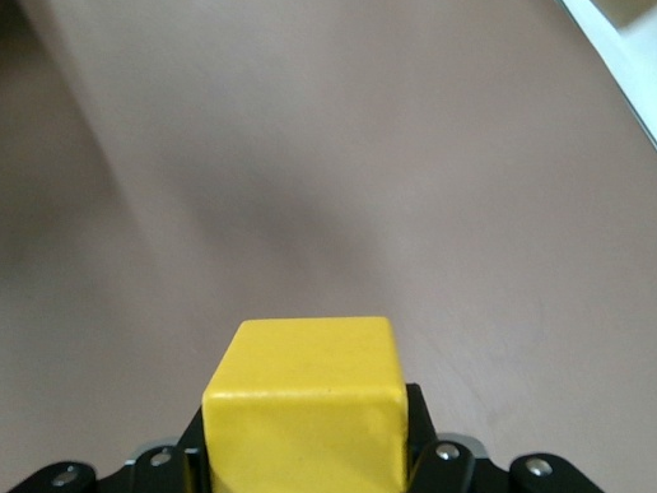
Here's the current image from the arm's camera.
the spot at column 526, row 139 z distance from camera: 0.365 meters
dist the spot at column 526, row 139 to the spot at column 509, row 200: 0.049 meters
distance the spot at column 526, row 55 to the spot at column 121, row 384: 0.397 meters
d(the spot at column 446, row 380, the spot at column 378, row 435): 0.256 meters
distance from camera to the spot at column 526, row 55: 0.368 meters
depth margin the spot at column 509, row 200 over the spot at column 378, row 435: 0.243 meters
the spot at column 121, row 384 camera range: 0.378 meters
